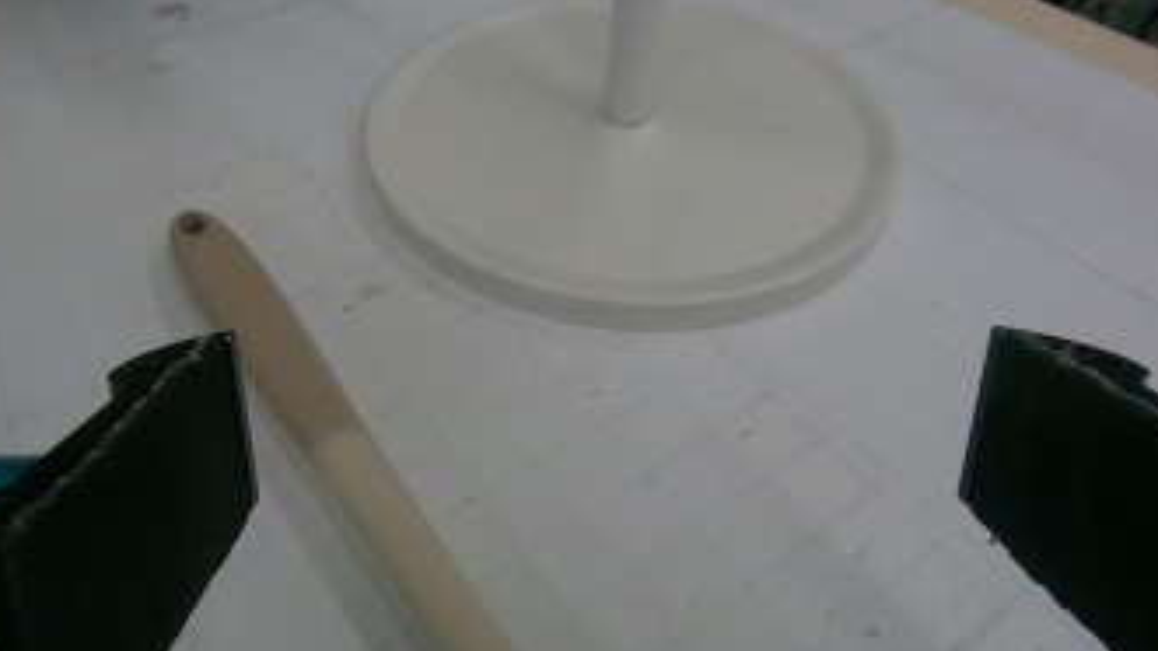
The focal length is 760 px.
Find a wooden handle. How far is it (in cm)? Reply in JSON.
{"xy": [232, 288], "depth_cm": 23.2}
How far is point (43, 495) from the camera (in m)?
0.058
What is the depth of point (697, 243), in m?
0.252
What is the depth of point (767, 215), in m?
0.261
